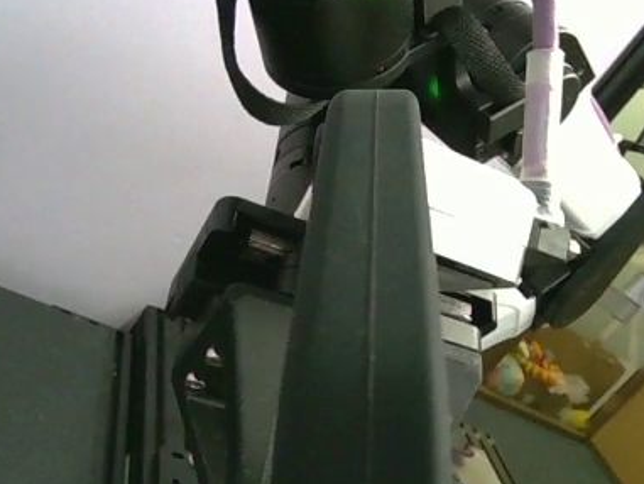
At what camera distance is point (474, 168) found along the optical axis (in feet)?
0.499

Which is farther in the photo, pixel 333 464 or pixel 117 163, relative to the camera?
pixel 117 163

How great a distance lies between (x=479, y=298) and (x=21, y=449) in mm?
418

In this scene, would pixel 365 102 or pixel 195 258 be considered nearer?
pixel 365 102

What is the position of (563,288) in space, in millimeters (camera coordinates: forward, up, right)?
(486, -35, 181)

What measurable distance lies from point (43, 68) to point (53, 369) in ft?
0.874

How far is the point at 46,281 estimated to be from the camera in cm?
71.3

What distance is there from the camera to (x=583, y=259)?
0.478 m

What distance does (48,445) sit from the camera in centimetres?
51.8

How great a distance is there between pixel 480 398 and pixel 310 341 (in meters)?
3.434

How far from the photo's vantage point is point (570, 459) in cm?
327.1

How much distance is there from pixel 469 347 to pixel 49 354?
0.492 metres

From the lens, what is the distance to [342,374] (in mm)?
61

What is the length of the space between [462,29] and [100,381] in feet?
1.606

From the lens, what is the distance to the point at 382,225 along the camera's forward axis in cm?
7.4

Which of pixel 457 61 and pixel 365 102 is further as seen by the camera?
pixel 457 61

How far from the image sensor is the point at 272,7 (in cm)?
21.3

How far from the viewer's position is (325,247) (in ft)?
0.239

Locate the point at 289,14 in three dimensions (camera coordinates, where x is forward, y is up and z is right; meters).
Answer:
(0.212, 0.071, -0.010)

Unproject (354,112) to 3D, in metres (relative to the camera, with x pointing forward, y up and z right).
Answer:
(0.091, 0.018, 0.004)

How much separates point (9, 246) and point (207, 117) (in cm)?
23.9

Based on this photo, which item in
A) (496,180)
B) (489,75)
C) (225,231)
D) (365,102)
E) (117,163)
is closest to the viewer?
(365,102)

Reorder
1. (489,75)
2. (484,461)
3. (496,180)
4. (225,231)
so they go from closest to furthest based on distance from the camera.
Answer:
(496,180)
(225,231)
(489,75)
(484,461)
